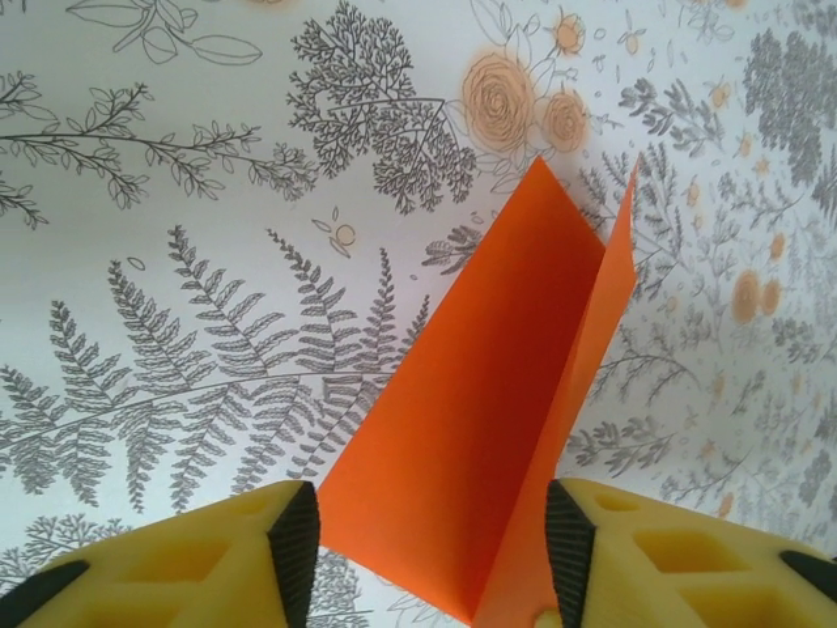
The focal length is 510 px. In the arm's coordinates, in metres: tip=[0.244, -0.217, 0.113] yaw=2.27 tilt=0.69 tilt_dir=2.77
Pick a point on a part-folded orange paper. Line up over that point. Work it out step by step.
Part-folded orange paper: pixel (434, 493)
Where the gripper would land: (260, 384)
Offset right in the image ≈ 0.070 m
Offset up in the image ≈ -0.060 m
Image right, in the arm's axes = (cos(yaw), sin(yaw)) = (cos(2.27), sin(2.27)) = (-0.644, 0.765)
Image up, in the arm's axes = (-sin(yaw), cos(yaw)) = (-0.765, -0.644)
Move = offset right × image right + offset up × image up = 0.070 × (-0.644, 0.765) + (-0.060) × (-0.765, -0.644) = (0.001, 0.092) m
New position = tip + move = (0.244, -0.217) + (0.001, 0.092) = (0.245, -0.125) m
Length of the move = √(0.001² + 0.092²) = 0.092 m
Lined up before moving (within 0.02 m)? 0.092 ≥ 0.02, so no
